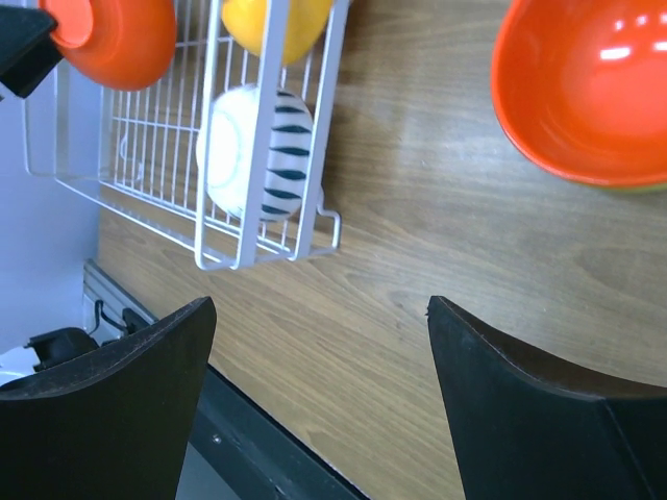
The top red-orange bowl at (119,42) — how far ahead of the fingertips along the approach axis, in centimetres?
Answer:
25.5
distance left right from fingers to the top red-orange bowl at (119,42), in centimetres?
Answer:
left 16.4
